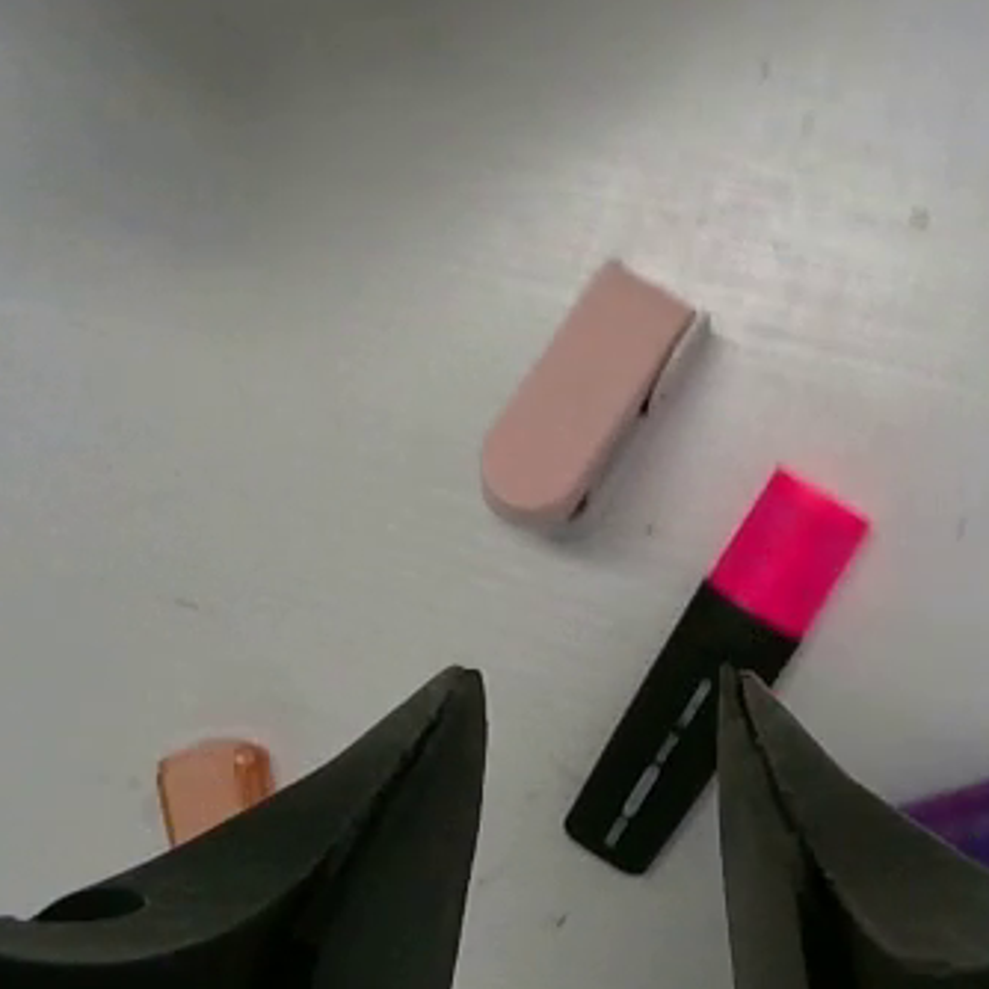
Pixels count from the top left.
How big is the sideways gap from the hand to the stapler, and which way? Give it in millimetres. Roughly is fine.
7 to the left
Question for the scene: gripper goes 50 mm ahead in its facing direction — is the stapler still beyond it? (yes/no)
Yes.
